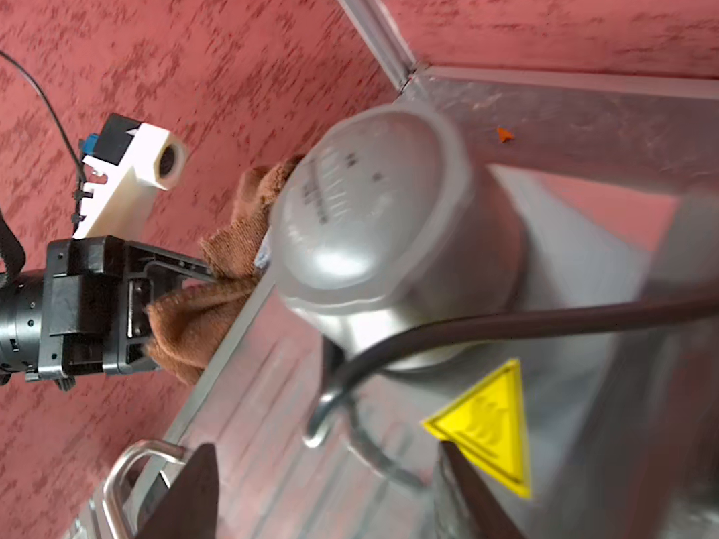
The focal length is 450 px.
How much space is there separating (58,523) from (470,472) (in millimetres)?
764

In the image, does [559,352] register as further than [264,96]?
No

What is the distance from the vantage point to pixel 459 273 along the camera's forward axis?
12.3cm

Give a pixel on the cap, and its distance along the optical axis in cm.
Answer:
[379, 241], 12.1 cm

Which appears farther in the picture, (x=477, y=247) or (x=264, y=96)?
(x=264, y=96)

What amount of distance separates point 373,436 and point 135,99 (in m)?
0.50

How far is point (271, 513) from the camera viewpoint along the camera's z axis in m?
0.16

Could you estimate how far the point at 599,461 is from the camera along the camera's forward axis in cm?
11.9

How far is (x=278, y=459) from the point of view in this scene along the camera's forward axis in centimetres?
16.5

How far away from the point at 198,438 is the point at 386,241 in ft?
0.41

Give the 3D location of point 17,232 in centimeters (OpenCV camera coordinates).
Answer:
(-38.6, -3.8, 47.2)

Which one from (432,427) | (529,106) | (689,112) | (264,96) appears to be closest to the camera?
(432,427)

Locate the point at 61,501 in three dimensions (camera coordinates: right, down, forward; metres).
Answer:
(-0.417, 0.298, 0.627)

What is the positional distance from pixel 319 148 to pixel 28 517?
72.2 centimetres

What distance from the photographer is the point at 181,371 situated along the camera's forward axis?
244mm

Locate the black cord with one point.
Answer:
(587, 324)

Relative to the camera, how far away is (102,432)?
62.7cm

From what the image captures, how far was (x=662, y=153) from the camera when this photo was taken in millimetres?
429

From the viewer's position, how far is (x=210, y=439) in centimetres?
18.7

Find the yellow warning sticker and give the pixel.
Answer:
(491, 428)
